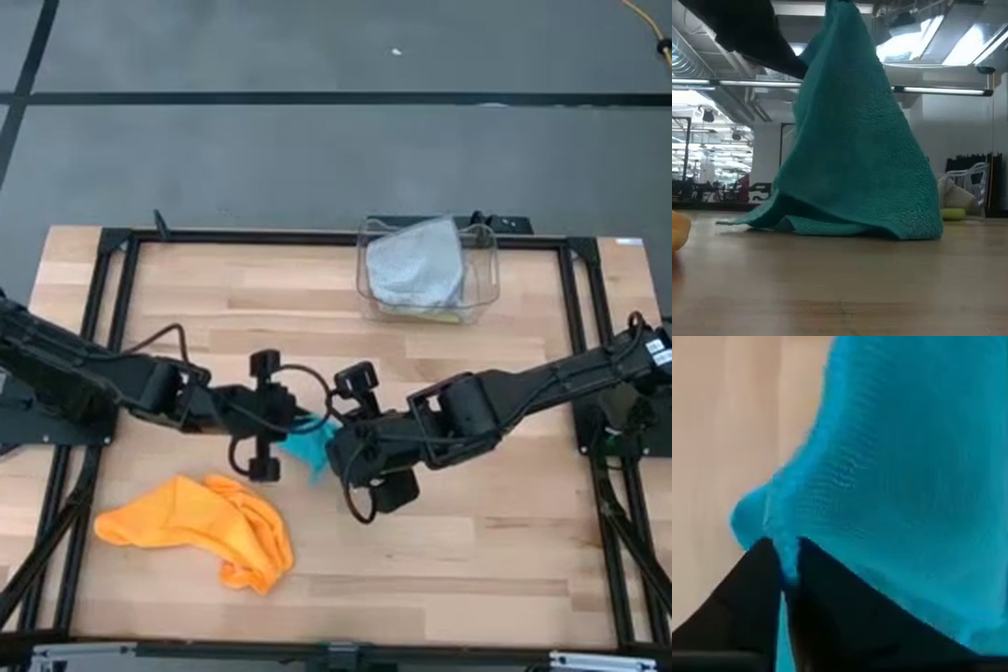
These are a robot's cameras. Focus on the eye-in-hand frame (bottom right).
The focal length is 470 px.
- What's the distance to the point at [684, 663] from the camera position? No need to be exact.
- I'd estimate 34 mm.
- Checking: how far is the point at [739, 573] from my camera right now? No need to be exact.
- I'd say 82 mm.
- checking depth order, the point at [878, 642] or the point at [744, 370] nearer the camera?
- The point at [878, 642] is the nearer one.
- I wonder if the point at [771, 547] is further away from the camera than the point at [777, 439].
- No.
